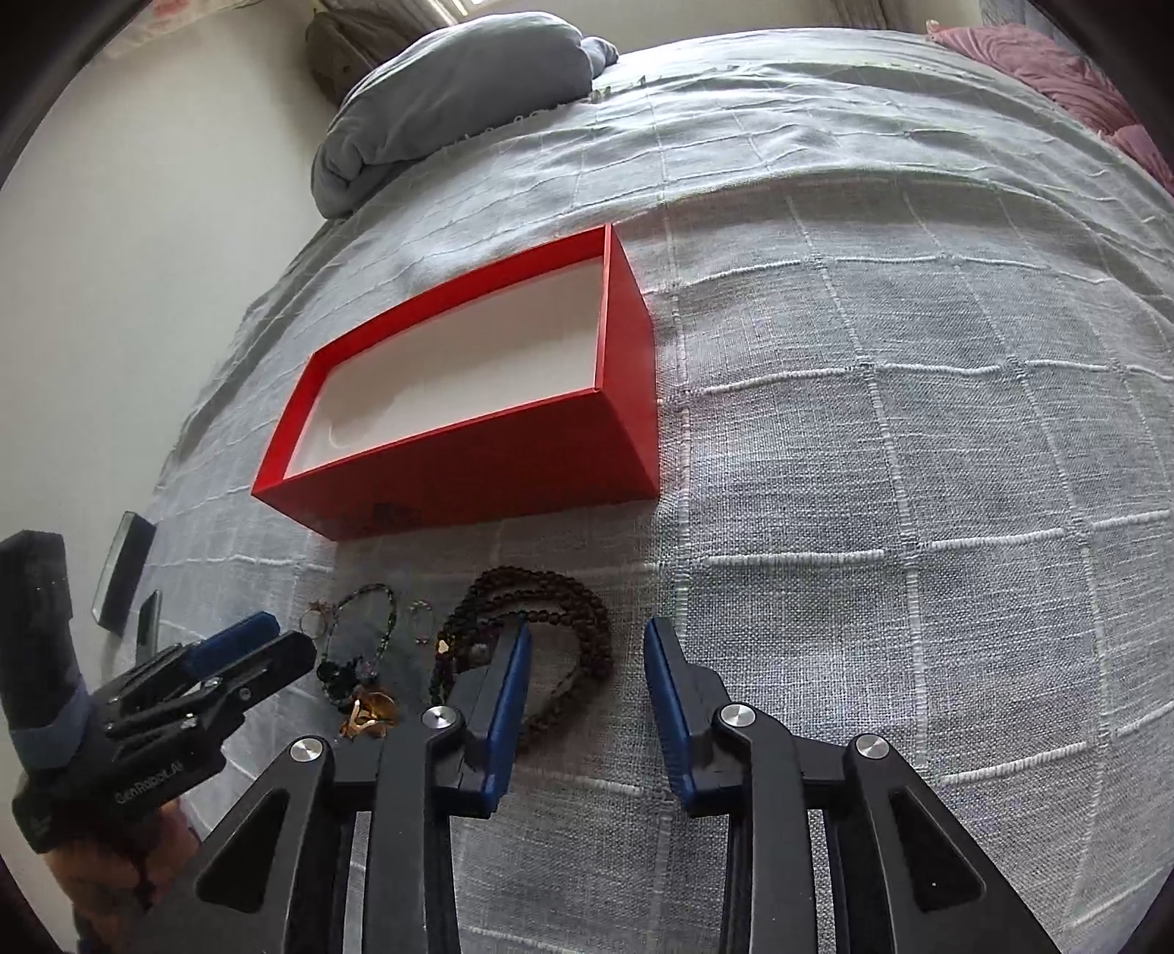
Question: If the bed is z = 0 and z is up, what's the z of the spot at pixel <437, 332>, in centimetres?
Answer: 4.0

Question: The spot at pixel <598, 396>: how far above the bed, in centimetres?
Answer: 5.4

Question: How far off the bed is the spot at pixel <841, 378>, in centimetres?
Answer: 0.0

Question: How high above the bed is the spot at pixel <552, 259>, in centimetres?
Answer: 4.6

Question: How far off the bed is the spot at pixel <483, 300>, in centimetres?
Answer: 4.1

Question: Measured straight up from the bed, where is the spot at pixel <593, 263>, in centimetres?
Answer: 4.1

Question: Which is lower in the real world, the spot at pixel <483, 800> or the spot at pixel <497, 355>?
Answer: spot at pixel <497, 355>

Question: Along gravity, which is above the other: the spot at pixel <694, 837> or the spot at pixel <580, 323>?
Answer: spot at pixel <580, 323>

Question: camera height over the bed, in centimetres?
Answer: 13.4

